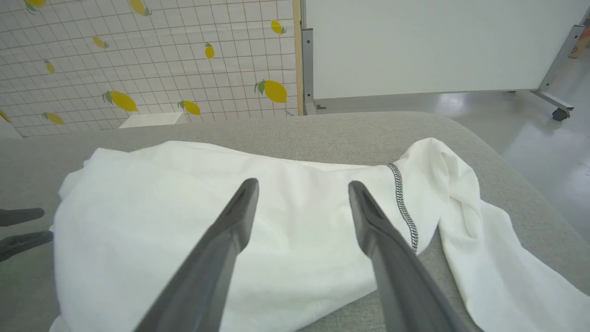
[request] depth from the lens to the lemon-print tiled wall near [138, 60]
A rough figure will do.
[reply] 76 centimetres.
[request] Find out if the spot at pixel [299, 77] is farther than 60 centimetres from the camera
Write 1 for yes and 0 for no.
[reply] 1
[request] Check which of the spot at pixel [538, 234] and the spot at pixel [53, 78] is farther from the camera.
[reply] The spot at pixel [53, 78].
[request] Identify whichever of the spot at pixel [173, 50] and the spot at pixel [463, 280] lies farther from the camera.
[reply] The spot at pixel [173, 50].
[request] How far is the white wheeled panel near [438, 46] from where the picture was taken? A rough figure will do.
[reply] 91 centimetres.
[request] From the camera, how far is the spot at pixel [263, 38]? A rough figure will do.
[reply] 72 centimetres.
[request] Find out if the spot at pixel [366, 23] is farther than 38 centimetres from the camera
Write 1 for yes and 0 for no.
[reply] 1
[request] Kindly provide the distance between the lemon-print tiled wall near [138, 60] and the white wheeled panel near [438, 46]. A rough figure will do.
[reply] 114 centimetres.
